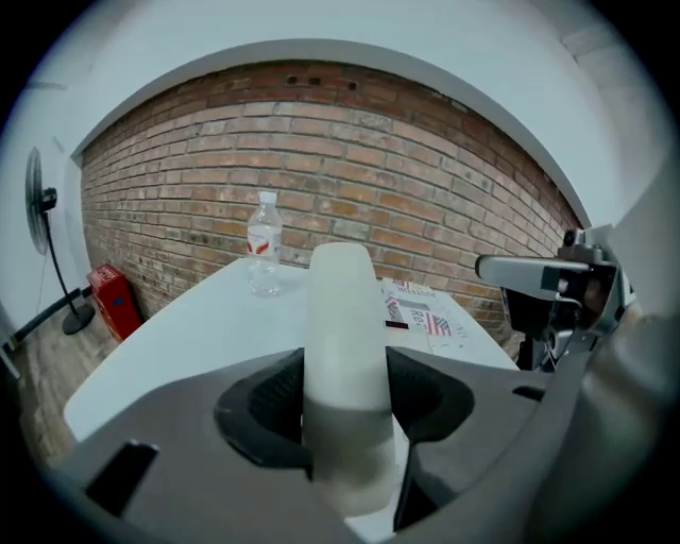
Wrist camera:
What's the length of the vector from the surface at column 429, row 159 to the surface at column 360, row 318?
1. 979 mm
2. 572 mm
2
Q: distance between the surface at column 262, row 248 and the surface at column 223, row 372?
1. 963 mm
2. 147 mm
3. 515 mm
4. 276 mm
4
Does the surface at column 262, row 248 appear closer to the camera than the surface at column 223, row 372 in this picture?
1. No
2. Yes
1
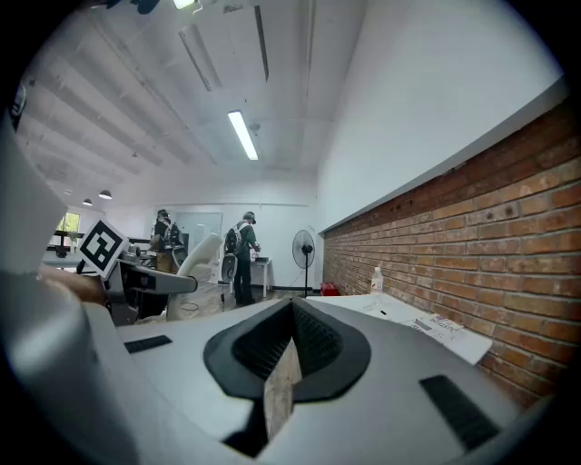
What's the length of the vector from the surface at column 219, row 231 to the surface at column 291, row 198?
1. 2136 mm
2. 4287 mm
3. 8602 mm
1
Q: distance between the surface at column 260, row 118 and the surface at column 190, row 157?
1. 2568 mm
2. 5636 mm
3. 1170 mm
1
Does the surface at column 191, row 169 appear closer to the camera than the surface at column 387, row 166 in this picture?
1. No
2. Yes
1
